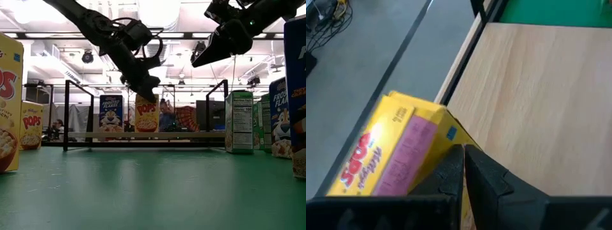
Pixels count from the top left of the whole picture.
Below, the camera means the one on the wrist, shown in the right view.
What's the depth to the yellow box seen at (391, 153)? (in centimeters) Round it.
8 centimeters
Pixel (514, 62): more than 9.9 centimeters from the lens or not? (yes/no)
yes
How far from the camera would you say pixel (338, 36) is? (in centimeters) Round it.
201 centimeters
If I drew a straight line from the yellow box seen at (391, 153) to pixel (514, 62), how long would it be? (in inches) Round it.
7 inches
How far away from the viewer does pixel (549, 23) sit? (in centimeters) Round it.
29 centimeters
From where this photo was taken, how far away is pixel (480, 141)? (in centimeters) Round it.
21 centimeters
